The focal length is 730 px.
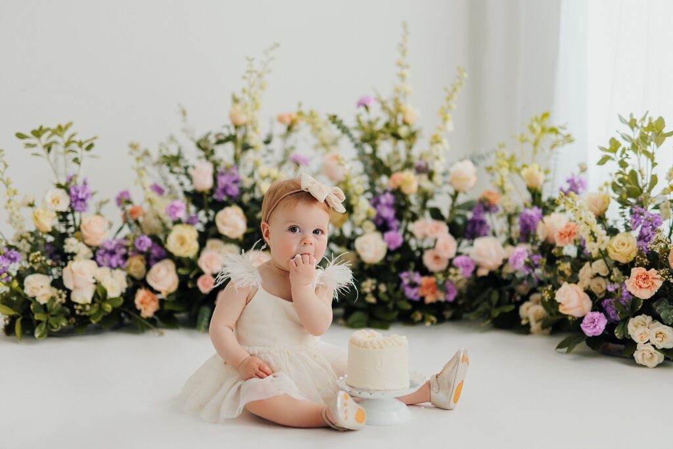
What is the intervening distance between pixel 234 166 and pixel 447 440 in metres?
1.89

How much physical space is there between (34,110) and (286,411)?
2.79 metres

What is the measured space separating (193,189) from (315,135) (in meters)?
0.65

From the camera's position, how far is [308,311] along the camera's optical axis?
208 cm

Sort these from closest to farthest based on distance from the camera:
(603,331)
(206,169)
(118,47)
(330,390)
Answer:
(330,390), (603,331), (206,169), (118,47)

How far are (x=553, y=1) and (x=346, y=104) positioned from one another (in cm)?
138

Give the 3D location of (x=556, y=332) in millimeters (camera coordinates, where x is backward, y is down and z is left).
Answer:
(-3221, 479, -974)

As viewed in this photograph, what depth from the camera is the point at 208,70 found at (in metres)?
4.30

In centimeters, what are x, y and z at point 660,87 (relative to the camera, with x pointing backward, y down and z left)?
(-314, -59, -140)

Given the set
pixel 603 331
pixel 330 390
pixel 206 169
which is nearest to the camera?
pixel 330 390

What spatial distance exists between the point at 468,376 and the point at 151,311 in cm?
146

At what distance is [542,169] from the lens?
11.2ft

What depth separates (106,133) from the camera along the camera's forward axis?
414 cm

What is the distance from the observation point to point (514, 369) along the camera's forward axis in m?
2.67

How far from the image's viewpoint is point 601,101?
11.6ft

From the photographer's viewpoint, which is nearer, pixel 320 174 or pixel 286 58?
pixel 320 174

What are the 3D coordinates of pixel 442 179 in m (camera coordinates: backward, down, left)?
(-3.63, -0.23, -0.53)

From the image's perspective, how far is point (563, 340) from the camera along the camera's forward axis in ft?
9.39

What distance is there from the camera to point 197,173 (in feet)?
11.0

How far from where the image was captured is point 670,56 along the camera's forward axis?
10.1ft

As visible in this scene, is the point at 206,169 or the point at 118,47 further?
the point at 118,47

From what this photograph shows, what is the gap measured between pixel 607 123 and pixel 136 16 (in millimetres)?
2625

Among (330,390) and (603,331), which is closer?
(330,390)
